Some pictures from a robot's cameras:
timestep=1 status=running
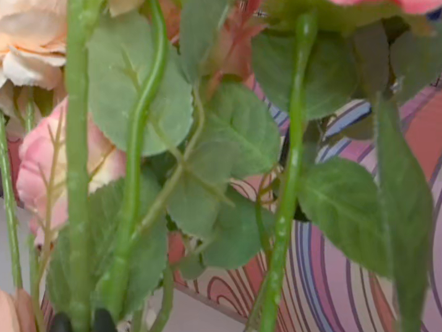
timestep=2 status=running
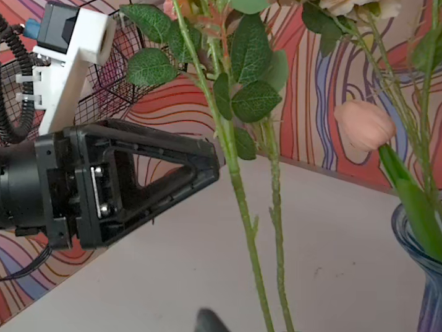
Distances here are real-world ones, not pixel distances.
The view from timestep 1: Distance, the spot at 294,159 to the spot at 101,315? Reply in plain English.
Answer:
It comes to 4.0 in.
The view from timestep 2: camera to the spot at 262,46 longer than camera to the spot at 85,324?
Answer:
No
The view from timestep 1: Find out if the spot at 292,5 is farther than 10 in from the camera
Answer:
No
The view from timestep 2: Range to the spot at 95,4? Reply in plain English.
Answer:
The spot at 95,4 sits about 29.1 in away.
